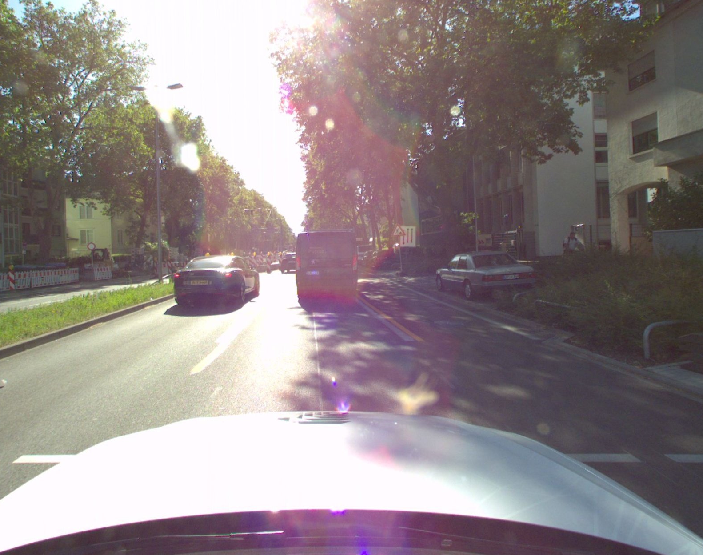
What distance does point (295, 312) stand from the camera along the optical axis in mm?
10767

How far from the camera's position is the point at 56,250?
145ft

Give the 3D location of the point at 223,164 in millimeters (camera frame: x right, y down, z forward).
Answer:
(-17606, -15241, 56022)

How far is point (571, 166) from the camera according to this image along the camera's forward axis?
3253cm

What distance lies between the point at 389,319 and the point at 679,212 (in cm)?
1165

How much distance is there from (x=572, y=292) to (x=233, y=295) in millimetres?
8061

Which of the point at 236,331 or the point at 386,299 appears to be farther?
the point at 386,299

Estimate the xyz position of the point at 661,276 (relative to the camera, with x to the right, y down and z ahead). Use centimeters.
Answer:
(574, -6, 877)

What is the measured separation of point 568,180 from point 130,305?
31285 millimetres

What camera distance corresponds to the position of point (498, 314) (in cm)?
1087

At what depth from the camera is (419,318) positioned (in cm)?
1005

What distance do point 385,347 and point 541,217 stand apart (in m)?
29.2

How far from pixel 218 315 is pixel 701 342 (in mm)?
8766

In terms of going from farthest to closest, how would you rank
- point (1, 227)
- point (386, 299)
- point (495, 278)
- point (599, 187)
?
1. point (1, 227)
2. point (599, 187)
3. point (386, 299)
4. point (495, 278)

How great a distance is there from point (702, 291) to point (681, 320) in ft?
6.32

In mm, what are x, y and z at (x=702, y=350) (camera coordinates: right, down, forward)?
(4053, 816, 5581)

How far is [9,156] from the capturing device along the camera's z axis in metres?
23.9

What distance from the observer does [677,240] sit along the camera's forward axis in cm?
1196

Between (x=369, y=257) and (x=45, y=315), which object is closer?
(x=45, y=315)

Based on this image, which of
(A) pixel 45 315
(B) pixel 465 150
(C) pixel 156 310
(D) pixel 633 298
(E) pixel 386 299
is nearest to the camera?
(D) pixel 633 298

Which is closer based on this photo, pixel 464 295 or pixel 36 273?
pixel 464 295

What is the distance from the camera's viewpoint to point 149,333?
8.03 m

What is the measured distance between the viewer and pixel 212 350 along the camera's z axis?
253 inches
